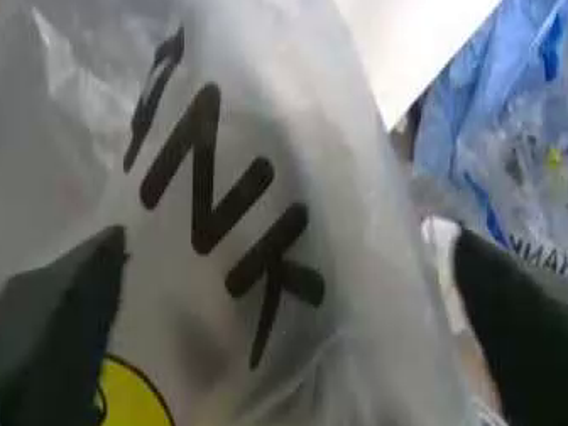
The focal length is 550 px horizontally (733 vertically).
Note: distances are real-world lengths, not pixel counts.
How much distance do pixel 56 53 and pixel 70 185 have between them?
29 mm

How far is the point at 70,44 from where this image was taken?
0.509 ft

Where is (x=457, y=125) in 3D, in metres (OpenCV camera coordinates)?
(0.300, -0.112, 0.989)

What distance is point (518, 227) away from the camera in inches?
32.68

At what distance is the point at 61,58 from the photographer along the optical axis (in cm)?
15.6

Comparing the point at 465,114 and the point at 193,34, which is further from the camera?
the point at 465,114

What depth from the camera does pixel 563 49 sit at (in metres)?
0.991

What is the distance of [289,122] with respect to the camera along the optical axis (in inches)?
4.88

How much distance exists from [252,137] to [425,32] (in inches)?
24.01

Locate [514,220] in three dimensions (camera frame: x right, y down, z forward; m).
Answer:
(0.338, 0.010, 0.834)

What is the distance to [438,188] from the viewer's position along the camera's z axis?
87.0 cm

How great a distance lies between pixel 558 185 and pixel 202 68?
2.721 feet

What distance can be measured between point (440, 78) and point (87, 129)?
90.0cm

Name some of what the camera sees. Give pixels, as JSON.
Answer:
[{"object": "garbage bag", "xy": [245, 240]}]

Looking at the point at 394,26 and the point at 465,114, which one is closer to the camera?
the point at 394,26

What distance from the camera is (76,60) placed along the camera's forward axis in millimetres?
154

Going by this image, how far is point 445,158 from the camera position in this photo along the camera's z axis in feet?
3.188
